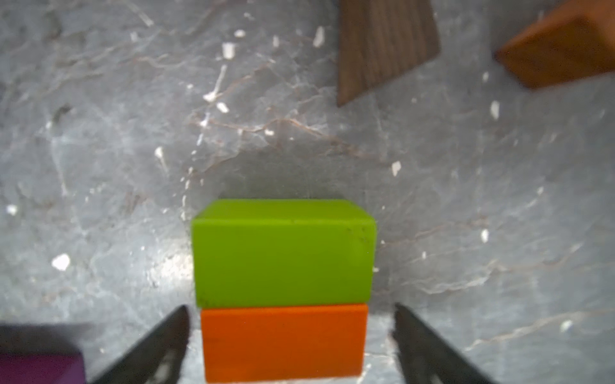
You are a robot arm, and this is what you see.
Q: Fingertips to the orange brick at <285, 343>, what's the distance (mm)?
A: 21
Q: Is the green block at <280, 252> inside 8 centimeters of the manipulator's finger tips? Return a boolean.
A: true
